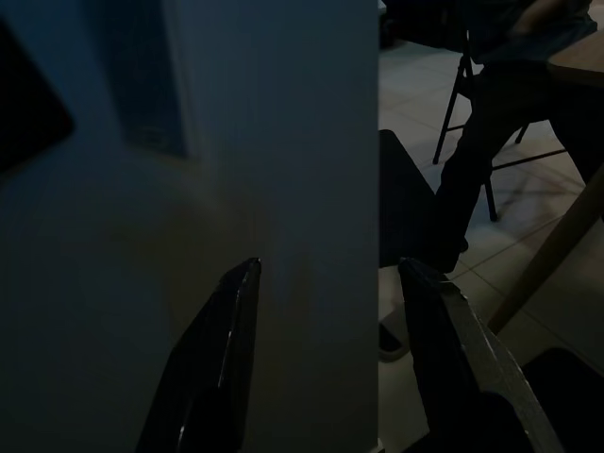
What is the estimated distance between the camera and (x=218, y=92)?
0.223 m

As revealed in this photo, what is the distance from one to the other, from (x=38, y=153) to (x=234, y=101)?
0.350 feet

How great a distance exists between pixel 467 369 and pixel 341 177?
0.253 m

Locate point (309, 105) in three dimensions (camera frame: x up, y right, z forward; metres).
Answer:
(0.082, 0.002, 0.262)

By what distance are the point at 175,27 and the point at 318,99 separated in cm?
10.3

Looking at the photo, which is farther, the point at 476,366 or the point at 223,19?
the point at 223,19

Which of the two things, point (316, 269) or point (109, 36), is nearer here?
point (109, 36)

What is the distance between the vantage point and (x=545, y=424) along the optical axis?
6.1cm

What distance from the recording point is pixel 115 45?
18.7 cm

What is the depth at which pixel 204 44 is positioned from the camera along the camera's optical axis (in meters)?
0.204

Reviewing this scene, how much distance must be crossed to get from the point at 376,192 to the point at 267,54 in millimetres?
164

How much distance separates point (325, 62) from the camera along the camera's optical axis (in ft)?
0.823

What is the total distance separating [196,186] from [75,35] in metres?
0.103

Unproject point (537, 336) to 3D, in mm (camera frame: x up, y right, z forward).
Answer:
(-281, 589, 984)

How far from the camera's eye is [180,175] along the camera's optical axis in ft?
0.792

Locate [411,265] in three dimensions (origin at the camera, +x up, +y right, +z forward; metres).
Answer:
(-0.011, 0.029, 0.107)

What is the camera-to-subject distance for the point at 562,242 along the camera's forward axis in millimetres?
727

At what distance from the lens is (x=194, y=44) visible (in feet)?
0.662

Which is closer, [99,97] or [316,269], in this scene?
[99,97]

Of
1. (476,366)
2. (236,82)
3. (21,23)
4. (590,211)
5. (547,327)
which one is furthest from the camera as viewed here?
(547,327)

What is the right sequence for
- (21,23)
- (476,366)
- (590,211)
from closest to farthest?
1. (476,366)
2. (21,23)
3. (590,211)

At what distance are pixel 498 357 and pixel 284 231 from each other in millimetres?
250

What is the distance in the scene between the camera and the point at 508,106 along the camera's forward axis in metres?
0.970
